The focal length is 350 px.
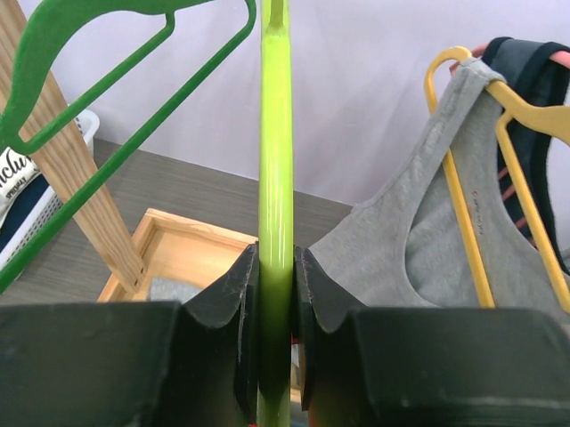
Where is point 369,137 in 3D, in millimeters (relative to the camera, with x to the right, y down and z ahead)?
(139, -127, 584)

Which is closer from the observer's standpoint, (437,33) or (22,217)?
(437,33)

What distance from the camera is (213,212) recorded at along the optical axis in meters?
0.688

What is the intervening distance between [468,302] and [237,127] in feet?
1.563

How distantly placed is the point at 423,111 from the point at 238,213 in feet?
1.249

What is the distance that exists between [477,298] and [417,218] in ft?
0.347

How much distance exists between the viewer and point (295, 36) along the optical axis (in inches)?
18.51

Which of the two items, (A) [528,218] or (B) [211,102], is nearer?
(A) [528,218]

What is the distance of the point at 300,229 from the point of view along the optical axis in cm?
69.6

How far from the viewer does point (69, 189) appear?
0.335m

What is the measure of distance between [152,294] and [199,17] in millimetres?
413

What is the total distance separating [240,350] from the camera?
69mm

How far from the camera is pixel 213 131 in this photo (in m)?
0.651

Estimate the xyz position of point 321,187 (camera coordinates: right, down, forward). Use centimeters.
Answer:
(7.3, -5.3, 71.9)

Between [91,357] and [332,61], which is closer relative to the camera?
[91,357]

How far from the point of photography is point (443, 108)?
1.094 feet

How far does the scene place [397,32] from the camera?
43.7 centimetres
